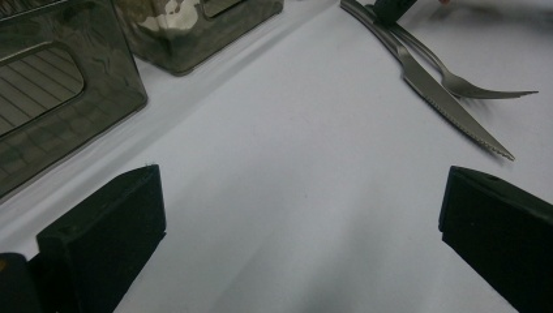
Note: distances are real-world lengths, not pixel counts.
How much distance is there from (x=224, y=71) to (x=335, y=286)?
0.177 m

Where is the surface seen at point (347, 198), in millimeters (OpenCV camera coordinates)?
(40, 24, 161)

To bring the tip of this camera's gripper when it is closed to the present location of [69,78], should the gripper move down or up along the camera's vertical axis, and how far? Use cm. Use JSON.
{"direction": "up", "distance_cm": 4.9}

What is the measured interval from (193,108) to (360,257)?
5.71 inches

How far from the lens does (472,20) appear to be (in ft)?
0.981

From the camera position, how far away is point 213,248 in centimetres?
14.1

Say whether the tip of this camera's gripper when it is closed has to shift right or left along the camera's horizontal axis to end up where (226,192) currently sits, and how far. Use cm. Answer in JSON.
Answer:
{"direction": "left", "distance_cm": 3.8}

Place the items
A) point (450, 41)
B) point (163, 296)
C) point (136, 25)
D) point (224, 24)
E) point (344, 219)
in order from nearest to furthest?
point (163, 296)
point (344, 219)
point (136, 25)
point (224, 24)
point (450, 41)

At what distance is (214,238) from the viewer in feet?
0.473

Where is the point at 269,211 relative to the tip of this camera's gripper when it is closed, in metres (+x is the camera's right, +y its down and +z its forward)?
(-0.014, 0.023, 0.041)

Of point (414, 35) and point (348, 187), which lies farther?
point (414, 35)

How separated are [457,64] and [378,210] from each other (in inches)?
6.93

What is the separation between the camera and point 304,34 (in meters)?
0.269

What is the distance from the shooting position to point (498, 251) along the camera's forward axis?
0.069 m

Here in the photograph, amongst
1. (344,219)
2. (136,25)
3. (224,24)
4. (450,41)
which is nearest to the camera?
(344,219)

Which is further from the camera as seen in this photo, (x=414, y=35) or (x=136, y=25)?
(x=414, y=35)

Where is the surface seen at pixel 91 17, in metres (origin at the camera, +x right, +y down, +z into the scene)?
(-0.095, -0.072, 0.145)

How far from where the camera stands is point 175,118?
0.642 ft

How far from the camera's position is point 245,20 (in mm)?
250

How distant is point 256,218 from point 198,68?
141 mm

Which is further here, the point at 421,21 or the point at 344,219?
the point at 421,21

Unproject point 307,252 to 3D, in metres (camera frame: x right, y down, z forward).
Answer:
(0.015, 0.048, 0.141)

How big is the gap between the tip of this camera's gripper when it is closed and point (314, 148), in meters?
0.072

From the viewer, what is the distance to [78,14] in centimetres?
13.9

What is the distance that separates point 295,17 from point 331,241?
235 millimetres

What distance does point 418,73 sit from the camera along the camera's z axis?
230 millimetres
